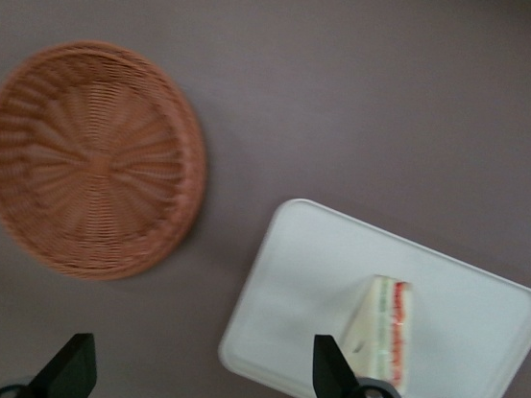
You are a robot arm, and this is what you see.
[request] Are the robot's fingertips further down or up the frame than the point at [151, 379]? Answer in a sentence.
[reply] The robot's fingertips are further up in the frame.
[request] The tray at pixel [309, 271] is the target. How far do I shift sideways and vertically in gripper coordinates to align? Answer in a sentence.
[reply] The alignment correction needed for the tray at pixel [309, 271] in the end effector's frame is 11.6cm right and 7.5cm down.
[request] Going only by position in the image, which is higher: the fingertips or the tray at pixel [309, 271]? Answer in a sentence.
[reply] The tray at pixel [309, 271] is higher in the image.
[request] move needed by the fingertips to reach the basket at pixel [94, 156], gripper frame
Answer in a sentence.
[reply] The basket is 17.6cm left, 8.0cm up and 35.8cm forward.
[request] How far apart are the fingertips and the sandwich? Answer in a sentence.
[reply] I'd put it at 38.3cm.
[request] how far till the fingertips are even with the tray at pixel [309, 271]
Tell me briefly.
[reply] Around 33.6cm to go.
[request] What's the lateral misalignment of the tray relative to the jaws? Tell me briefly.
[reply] Just about 11.6cm right.
